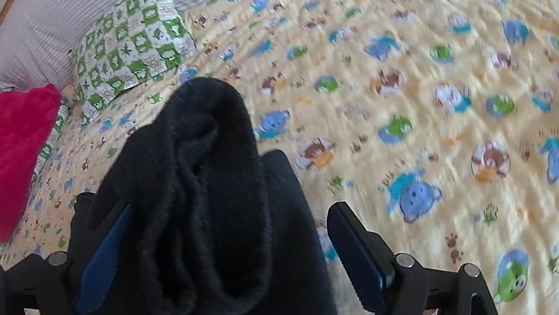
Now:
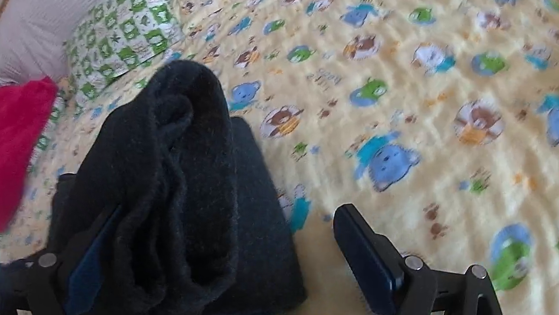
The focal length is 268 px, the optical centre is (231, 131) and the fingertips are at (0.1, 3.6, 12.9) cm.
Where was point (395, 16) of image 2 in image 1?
[417, 52]
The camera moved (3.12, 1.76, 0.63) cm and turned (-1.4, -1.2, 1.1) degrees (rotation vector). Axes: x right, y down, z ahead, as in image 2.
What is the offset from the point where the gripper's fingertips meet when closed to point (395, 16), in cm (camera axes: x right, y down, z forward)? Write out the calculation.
Match in image 1: (417, 52)
Lens distortion: too large to triangulate
Depth ≈ 17.8 cm
Right of the camera ≈ 13.8 cm
Down from the camera ≈ -9.5 cm
From the fingertips = (right, down, depth) - fingertips = (13.8, -9.5, 17.8) - (0.1, 3.6, 12.9) = (13.7, -13.1, 4.9) cm
Between the fingers? no
